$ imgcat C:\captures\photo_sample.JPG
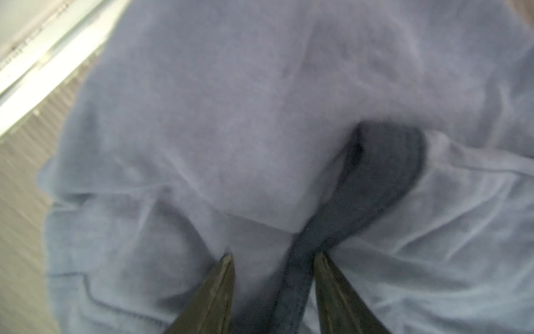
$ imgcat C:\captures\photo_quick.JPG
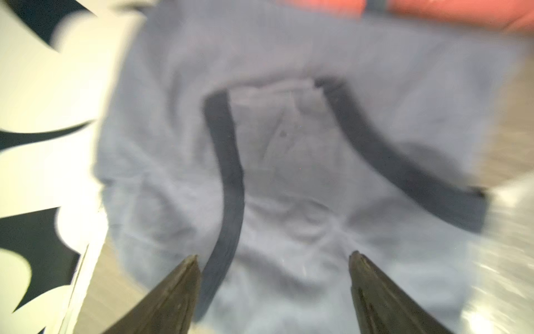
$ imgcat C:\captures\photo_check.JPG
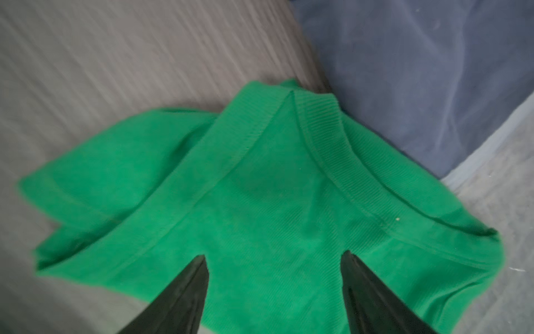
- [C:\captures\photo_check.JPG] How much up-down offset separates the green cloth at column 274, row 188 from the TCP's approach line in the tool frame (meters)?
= 0.016 up
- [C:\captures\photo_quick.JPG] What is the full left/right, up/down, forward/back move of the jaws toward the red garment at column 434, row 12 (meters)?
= 0.110 right / 0.117 up / 0.091 forward
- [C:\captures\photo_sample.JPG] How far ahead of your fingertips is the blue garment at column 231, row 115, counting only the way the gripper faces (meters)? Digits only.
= 0.022
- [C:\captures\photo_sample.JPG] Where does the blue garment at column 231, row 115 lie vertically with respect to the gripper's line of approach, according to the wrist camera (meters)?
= 0.068 up
